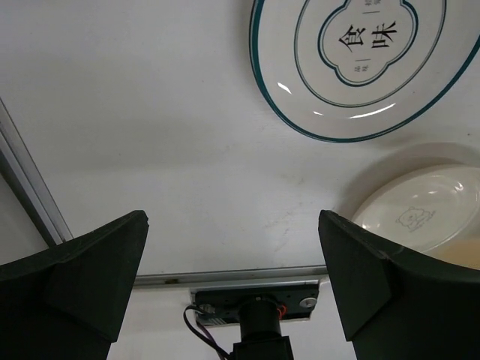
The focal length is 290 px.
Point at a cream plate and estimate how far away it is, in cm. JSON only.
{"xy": [347, 70], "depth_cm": 25.6}
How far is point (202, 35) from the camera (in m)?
0.235
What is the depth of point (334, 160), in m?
0.322
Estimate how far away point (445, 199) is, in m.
0.371
